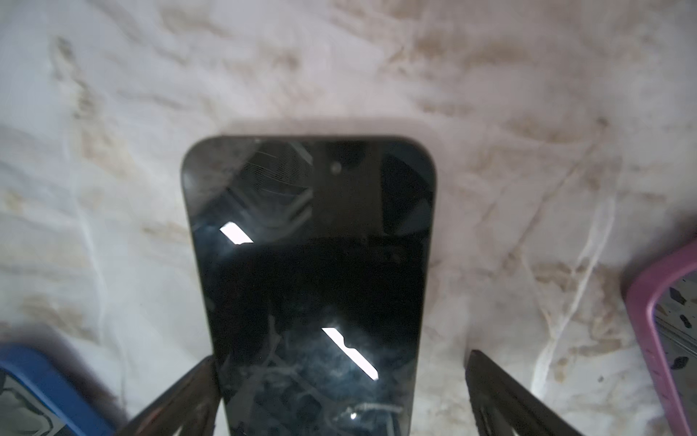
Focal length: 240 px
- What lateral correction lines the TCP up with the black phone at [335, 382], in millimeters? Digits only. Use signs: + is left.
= 3
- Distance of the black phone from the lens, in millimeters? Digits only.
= 90
